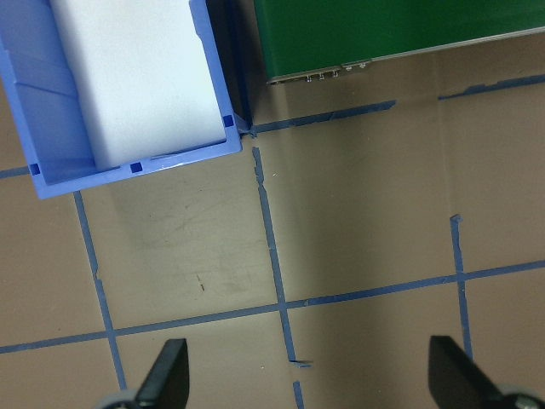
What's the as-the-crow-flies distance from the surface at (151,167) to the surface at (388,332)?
Close to 15.2 in.
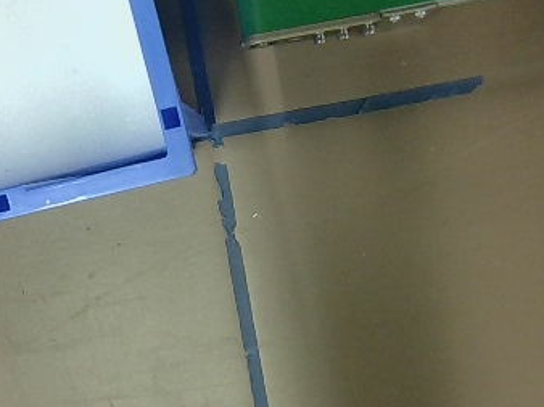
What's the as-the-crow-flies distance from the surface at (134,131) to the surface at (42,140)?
Close to 2.5 in.
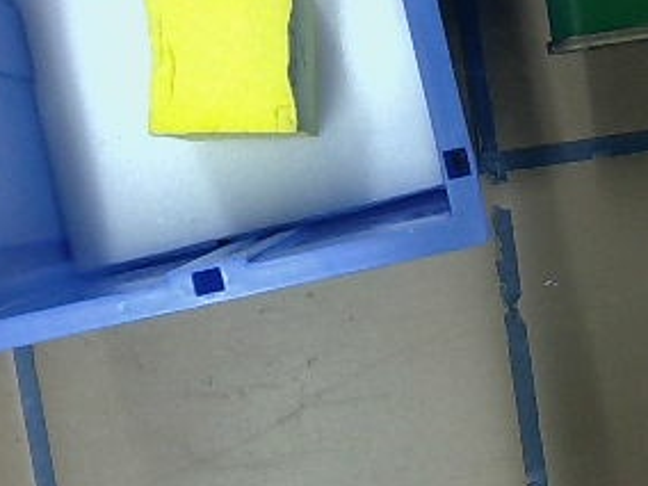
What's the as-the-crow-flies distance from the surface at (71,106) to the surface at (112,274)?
Close to 3.2 in.
